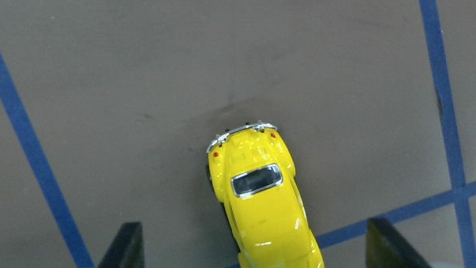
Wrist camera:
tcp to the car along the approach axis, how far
3.3 centimeters

